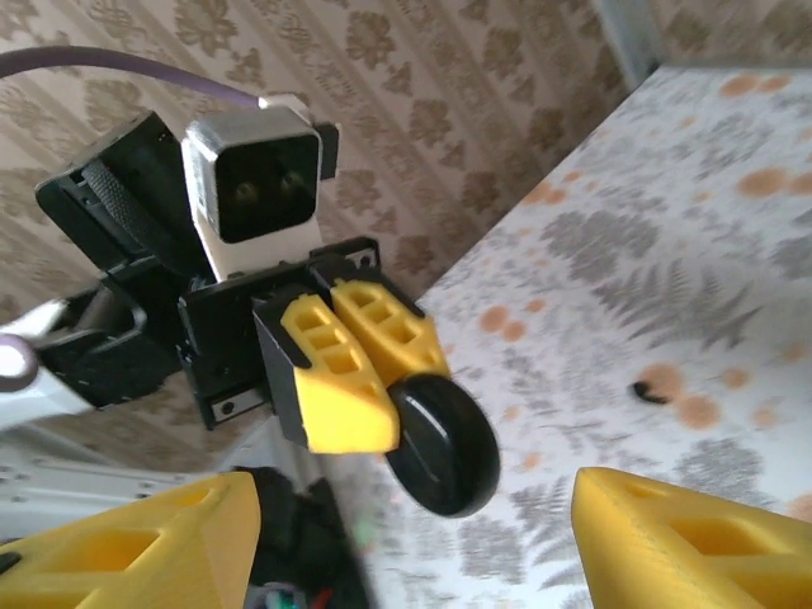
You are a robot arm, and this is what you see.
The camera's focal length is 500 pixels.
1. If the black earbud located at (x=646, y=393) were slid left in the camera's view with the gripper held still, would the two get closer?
yes
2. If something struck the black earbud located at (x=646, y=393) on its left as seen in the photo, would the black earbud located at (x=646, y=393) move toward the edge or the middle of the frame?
the edge
